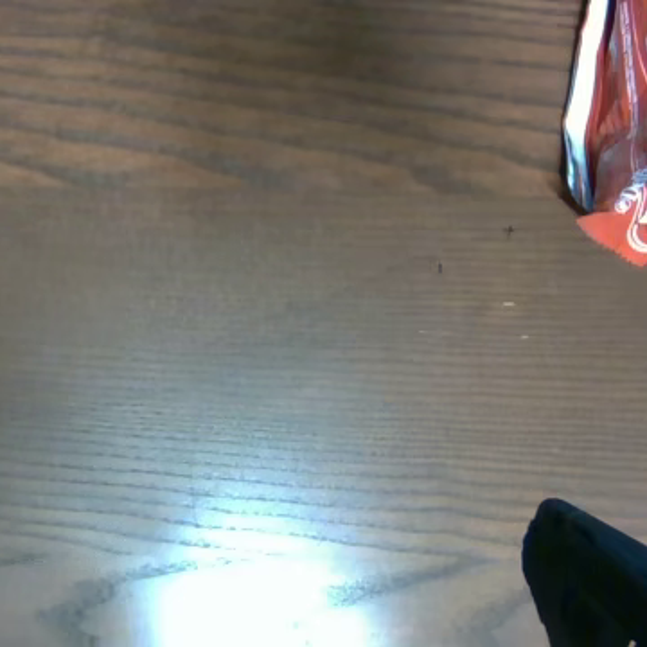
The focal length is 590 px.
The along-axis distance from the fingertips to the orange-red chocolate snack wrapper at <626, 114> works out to 21.7 cm.
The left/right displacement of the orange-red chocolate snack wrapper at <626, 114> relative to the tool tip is 17.9 cm right.
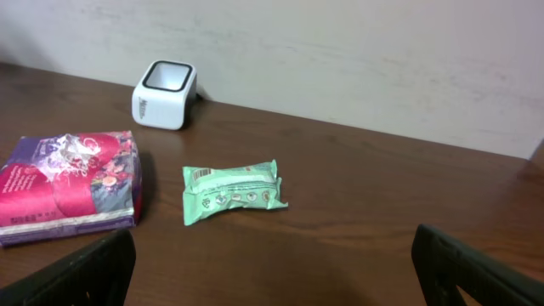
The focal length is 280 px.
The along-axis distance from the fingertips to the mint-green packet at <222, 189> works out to 20.1 cm.
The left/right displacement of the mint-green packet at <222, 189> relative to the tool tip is 5.6 cm left.
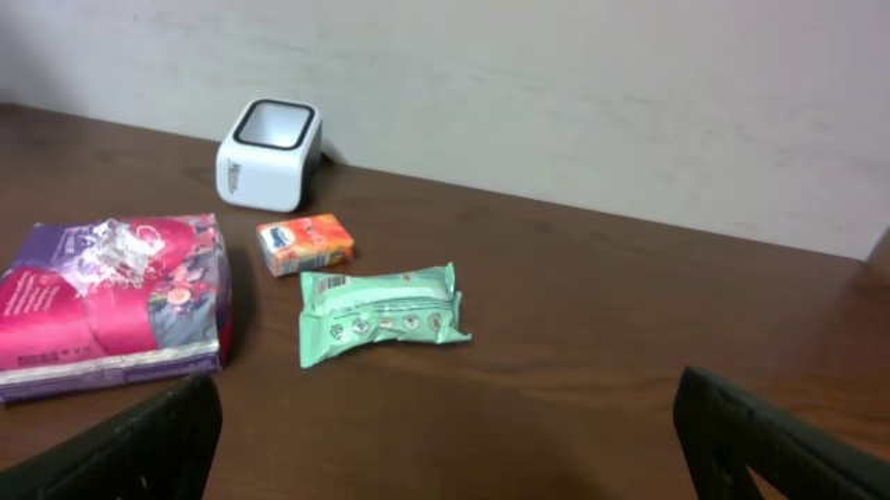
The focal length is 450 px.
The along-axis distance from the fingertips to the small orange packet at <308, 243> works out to 28.4 cm.
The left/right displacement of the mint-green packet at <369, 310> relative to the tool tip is 5.2 cm left.
